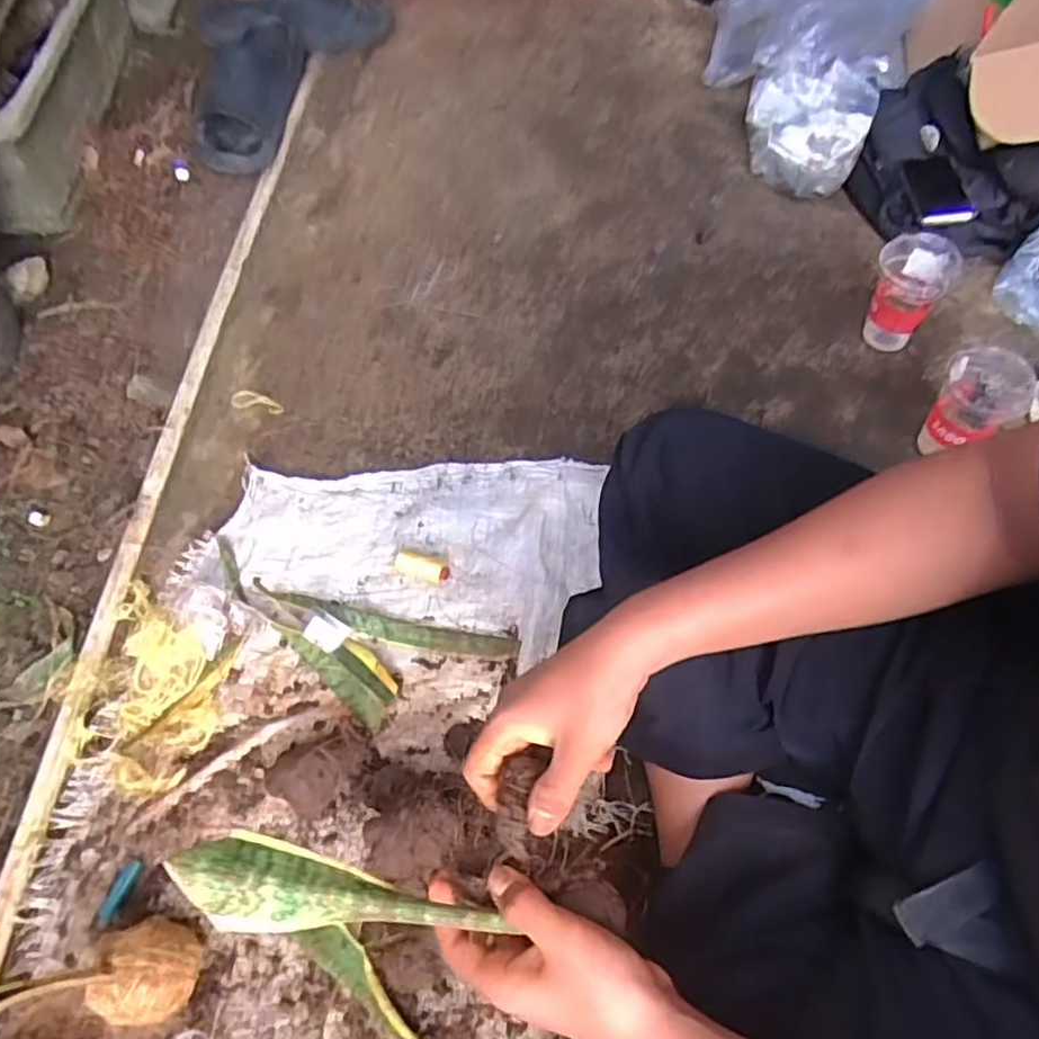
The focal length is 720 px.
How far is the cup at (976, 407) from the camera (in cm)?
80.5
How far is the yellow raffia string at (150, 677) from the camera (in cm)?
69.2
